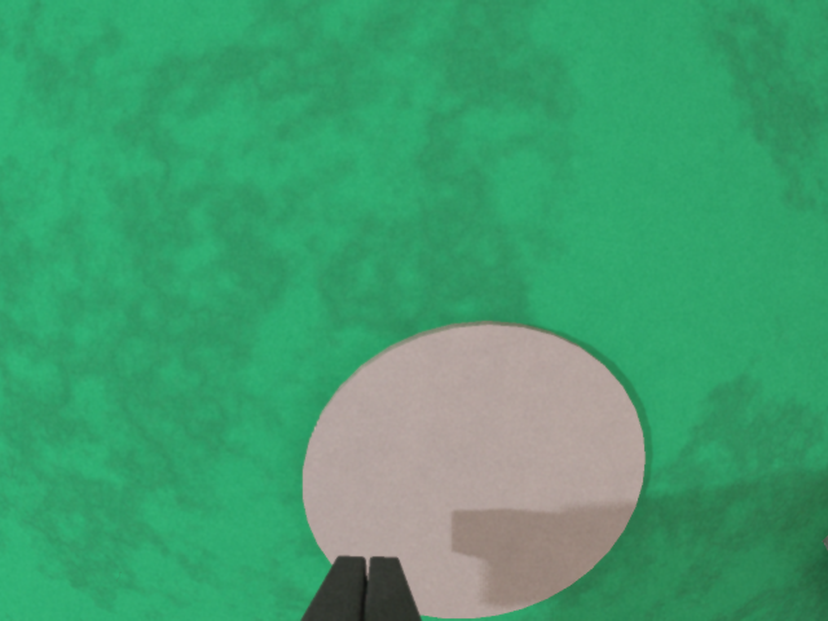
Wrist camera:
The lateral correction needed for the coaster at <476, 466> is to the right.
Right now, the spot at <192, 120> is 12.2 cm from the gripper tips.
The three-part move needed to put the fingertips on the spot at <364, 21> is 0.1 cm to the left, 13.3 cm up and 3.2 cm forward.
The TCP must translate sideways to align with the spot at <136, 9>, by 6.3 cm to the left.
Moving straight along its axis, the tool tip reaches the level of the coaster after 3.0 cm.
